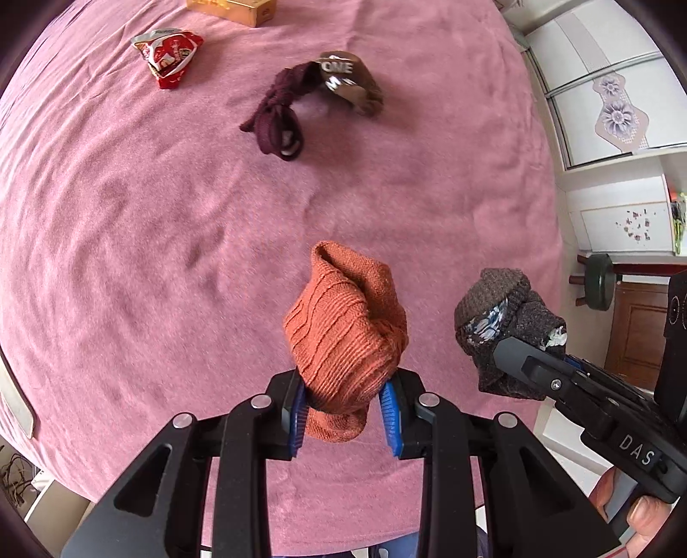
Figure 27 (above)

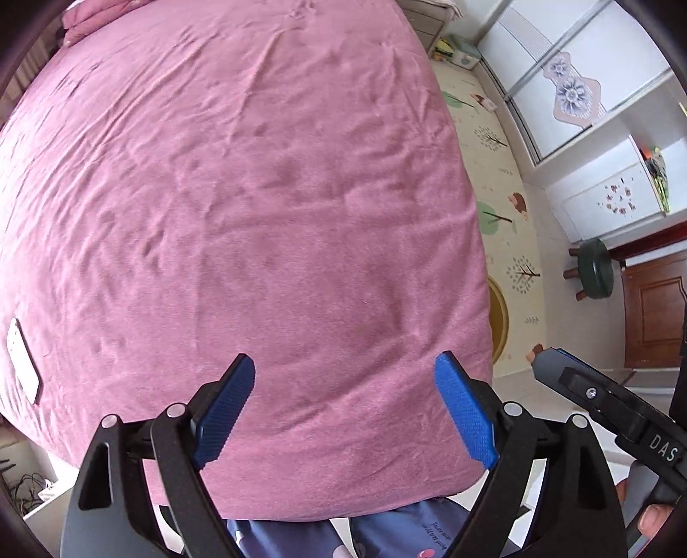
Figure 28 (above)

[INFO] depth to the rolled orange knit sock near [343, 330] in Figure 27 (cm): 8.6
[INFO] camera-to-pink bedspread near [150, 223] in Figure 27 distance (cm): 16.1
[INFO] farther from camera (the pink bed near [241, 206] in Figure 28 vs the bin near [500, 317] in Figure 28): bin
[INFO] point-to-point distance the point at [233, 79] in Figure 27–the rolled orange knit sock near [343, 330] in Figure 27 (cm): 24.4
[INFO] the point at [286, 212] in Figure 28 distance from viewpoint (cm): 30.1
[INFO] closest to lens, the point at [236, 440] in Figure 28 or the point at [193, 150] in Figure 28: point at [236, 440] in Figure 28
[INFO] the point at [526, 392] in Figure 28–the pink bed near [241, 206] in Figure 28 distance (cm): 131.9
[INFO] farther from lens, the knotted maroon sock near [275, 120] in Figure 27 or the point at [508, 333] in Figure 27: knotted maroon sock near [275, 120] in Figure 27
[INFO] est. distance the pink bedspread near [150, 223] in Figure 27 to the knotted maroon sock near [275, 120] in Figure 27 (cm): 12.3
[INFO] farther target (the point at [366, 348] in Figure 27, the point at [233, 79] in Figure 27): point at [233, 79] in Figure 27
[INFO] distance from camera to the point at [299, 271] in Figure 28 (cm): 29.1
